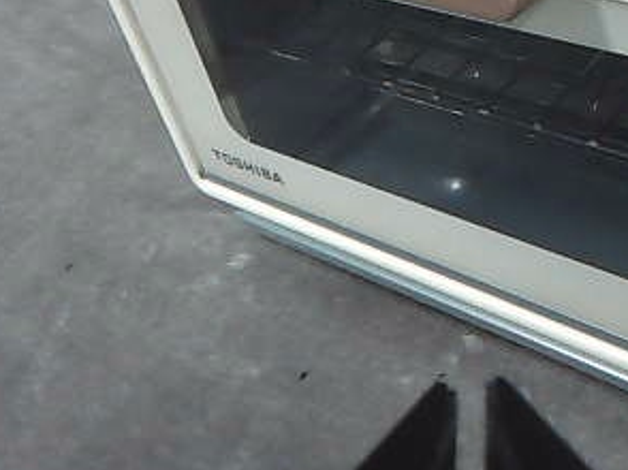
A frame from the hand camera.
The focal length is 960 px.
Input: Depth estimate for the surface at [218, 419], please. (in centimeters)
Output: It's 39.0 cm away.
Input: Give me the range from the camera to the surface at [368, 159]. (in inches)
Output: Maybe 17.6 in.
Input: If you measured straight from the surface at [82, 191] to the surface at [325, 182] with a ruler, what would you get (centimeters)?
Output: Roughly 17.6 cm.
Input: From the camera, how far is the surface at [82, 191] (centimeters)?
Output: 52.2 cm or so.
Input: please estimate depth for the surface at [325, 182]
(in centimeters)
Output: Close to 39.5 cm.
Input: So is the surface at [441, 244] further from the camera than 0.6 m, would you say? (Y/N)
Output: N
